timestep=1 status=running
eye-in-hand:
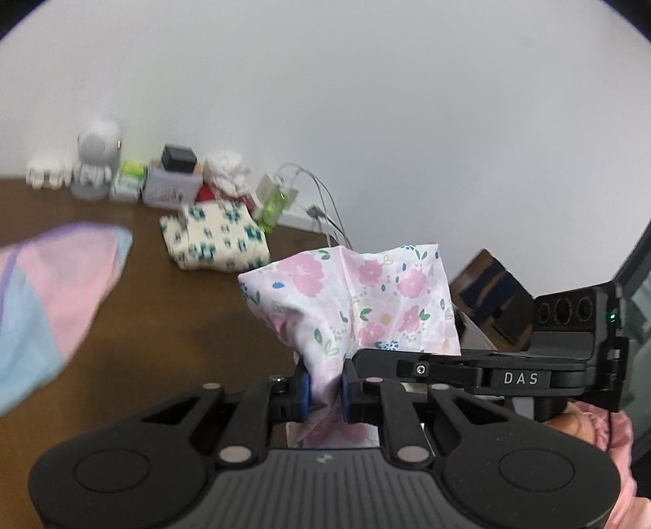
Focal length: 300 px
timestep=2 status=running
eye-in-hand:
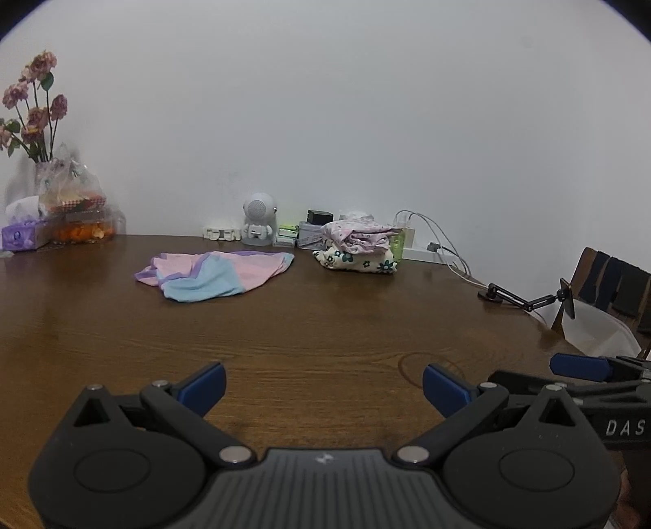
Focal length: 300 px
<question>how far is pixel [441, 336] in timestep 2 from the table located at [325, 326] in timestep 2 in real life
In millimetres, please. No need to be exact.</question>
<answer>160</answer>
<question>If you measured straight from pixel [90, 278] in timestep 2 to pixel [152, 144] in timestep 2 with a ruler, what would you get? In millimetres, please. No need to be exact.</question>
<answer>476</answer>
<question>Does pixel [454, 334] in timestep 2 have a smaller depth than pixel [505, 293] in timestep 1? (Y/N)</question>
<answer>Y</answer>
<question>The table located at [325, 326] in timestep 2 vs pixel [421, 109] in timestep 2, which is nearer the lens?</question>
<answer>table located at [325, 326] in timestep 2</answer>
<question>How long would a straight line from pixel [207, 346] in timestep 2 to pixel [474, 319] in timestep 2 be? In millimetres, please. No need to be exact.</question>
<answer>409</answer>
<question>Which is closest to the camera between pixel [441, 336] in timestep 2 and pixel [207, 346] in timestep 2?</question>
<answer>pixel [207, 346] in timestep 2</answer>
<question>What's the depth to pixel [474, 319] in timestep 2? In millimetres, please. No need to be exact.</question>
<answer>465</answer>
